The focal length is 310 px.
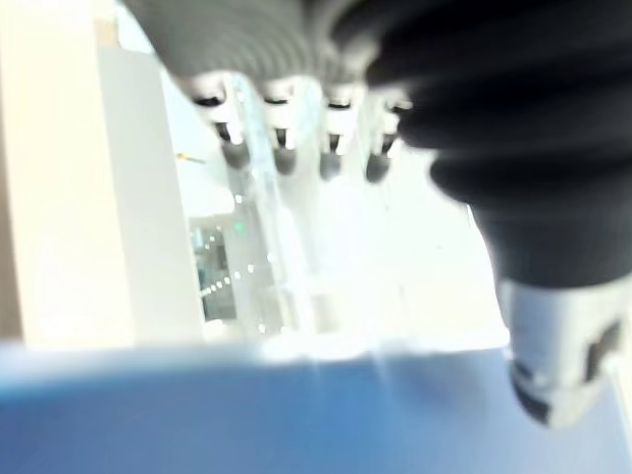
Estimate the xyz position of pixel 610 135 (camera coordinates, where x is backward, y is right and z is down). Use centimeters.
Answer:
(-3.4, 3.3, -1.2)

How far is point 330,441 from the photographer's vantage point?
7.0 centimetres

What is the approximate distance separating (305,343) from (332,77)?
0.202 ft

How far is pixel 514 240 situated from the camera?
5.3 centimetres

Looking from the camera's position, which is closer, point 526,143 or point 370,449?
point 526,143

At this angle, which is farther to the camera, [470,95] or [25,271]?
[25,271]

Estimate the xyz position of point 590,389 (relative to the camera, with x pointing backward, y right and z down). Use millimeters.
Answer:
(-68, 63, 35)

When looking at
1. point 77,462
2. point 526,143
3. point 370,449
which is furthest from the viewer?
point 370,449

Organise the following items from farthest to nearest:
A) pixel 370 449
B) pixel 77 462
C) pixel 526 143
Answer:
pixel 370 449
pixel 77 462
pixel 526 143

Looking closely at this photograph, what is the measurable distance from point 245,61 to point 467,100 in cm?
4.3

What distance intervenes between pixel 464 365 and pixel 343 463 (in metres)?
0.05

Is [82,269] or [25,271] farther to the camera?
[82,269]

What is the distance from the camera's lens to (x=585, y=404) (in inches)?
2.93

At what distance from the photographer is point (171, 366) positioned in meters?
0.07

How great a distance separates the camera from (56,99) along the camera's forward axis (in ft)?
0.33

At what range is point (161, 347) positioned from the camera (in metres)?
0.08

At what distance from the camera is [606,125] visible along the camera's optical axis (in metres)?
0.03

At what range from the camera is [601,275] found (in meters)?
0.05

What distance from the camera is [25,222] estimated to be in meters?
0.07

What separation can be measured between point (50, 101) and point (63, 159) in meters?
0.02

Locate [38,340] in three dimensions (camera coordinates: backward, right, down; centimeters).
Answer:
(-6.7, -5.8, 2.2)

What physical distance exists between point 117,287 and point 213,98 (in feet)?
0.21

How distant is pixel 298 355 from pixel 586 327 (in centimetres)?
5.8
